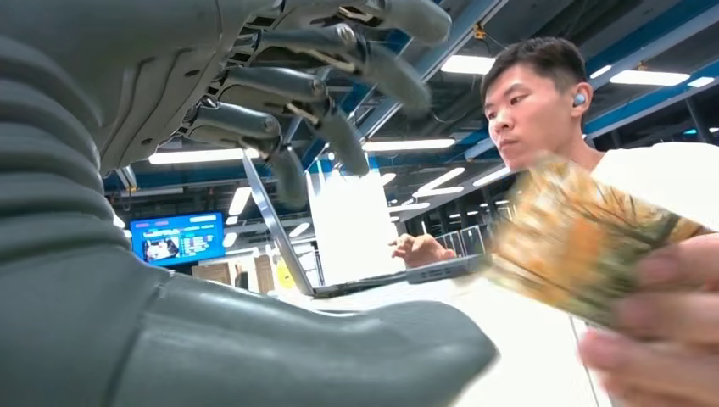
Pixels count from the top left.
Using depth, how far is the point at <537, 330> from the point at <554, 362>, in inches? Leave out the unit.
1.4
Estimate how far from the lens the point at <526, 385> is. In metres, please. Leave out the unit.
0.339
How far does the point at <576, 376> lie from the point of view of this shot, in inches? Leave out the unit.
14.1
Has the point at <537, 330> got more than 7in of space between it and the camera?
Yes.
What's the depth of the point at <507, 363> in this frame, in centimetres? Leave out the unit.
33.7
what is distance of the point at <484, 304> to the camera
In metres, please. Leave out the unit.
0.333
